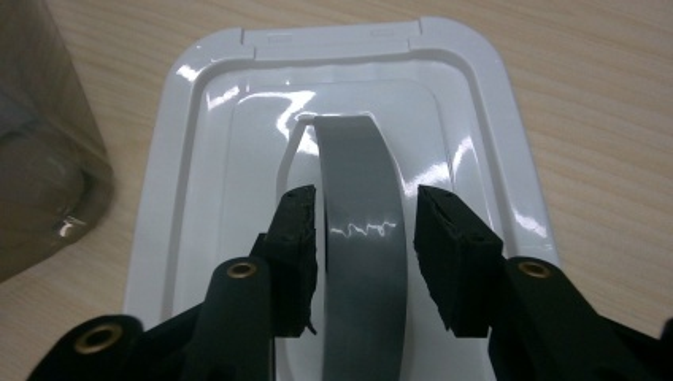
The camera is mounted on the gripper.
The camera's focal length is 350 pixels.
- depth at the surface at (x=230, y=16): 20 centimeters
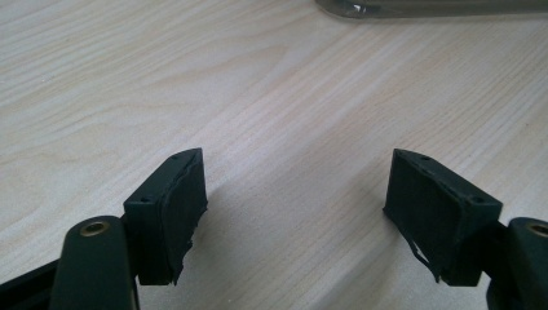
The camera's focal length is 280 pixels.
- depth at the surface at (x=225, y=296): 9 centimeters
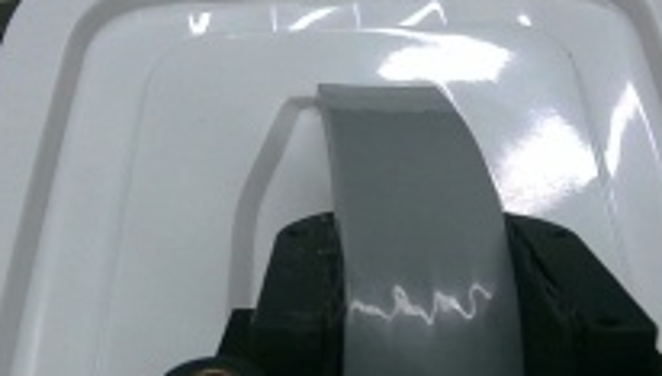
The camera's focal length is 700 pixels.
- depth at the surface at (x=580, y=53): 17 centimeters
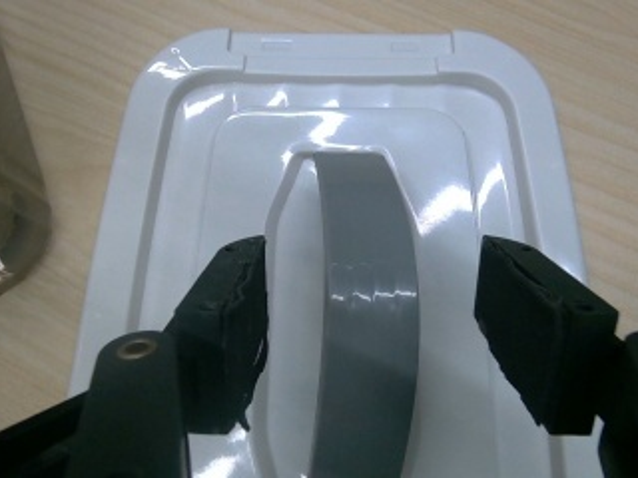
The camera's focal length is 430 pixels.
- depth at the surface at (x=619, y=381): 6 centimeters
